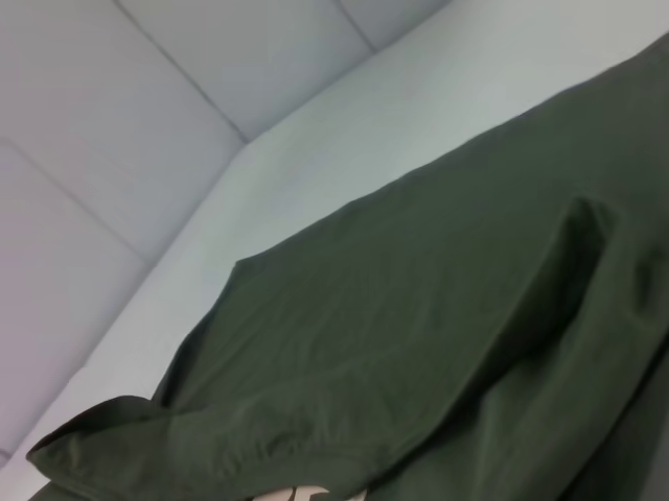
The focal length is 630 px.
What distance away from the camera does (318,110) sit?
1134 mm

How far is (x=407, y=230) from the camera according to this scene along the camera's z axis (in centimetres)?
51.7

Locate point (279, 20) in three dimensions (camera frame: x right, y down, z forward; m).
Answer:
(-0.109, -0.421, 1.147)

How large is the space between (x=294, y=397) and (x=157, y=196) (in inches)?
33.92

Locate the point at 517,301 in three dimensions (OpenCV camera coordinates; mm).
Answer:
(96, 26, 345)

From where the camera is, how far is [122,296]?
109.7 cm

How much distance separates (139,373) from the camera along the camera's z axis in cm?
75.0

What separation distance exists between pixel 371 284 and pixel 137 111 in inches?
34.64

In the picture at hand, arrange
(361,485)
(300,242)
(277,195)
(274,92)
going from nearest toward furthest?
(361,485)
(300,242)
(277,195)
(274,92)

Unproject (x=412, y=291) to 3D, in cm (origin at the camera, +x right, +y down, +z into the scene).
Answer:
(5.1, 2.7, 44.4)

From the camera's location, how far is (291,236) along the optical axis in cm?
71.3

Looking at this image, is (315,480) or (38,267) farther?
(38,267)

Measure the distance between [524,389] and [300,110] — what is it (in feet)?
3.355

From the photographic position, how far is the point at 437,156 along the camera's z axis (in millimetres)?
599

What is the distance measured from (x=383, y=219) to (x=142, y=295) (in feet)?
1.980

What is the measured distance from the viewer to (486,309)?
14.71 inches

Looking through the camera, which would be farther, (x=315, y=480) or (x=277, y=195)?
(x=277, y=195)

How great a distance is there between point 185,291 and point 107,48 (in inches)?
23.08

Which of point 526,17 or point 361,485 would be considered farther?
point 526,17

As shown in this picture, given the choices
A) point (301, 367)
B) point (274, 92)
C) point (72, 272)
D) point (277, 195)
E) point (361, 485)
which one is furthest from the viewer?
point (274, 92)

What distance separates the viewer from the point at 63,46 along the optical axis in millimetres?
1133

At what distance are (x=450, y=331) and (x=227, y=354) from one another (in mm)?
276

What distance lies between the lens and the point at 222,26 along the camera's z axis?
1.194 metres
